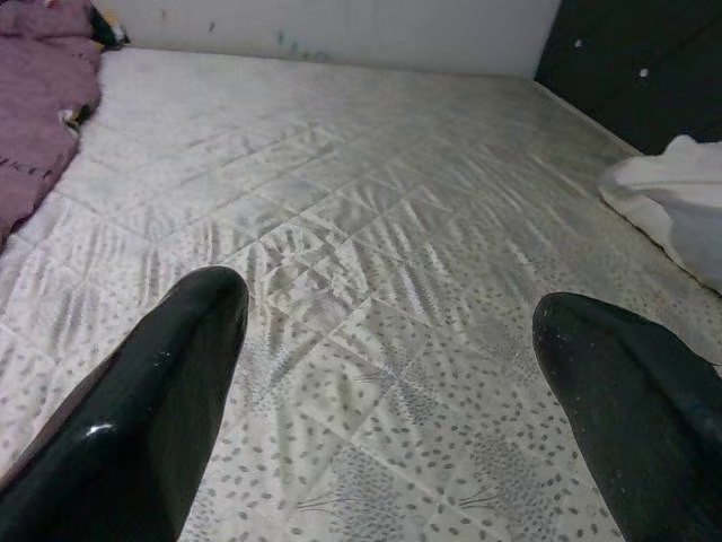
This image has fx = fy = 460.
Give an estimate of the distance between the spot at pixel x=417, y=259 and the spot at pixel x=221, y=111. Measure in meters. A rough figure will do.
0.59 meters
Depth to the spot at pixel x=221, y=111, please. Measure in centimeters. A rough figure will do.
98 centimeters
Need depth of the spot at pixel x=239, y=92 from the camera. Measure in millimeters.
1072 millimeters
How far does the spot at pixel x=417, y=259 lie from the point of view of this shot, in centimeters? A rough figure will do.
68 centimeters
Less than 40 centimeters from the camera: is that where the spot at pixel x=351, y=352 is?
no
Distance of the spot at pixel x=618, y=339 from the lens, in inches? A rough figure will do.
3 inches
